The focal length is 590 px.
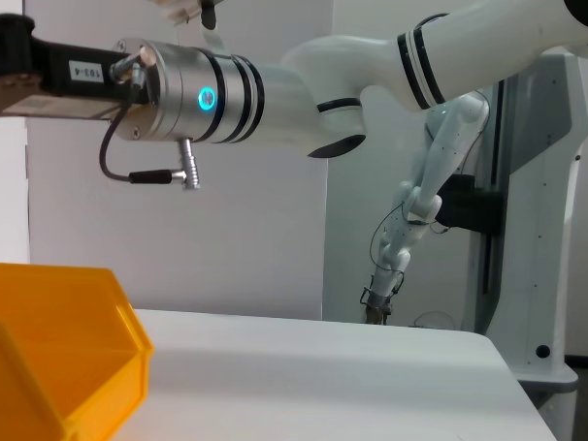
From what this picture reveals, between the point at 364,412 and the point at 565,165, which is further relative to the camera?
the point at 565,165

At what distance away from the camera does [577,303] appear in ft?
7.782

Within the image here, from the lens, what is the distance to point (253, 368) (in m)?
0.563

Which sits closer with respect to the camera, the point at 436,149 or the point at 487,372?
the point at 487,372

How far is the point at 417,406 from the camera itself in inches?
19.44

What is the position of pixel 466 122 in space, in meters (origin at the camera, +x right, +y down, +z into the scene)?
(0.528, -0.301, 1.829)

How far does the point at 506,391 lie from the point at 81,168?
0.582 m

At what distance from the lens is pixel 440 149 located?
1.845 meters

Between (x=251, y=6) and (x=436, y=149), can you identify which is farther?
(x=436, y=149)

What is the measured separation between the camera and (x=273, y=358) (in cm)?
59.0

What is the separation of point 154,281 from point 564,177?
4.657 feet

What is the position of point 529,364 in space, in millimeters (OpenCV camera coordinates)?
(687, 423, 1741)

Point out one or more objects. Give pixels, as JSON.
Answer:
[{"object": "lit blue ring", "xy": [207, 96]}]

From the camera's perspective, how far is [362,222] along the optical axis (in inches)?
90.75

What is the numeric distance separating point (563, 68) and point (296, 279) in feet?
4.683

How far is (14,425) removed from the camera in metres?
0.323

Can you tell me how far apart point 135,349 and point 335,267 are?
192.1 centimetres

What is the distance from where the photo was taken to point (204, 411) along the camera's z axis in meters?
0.472
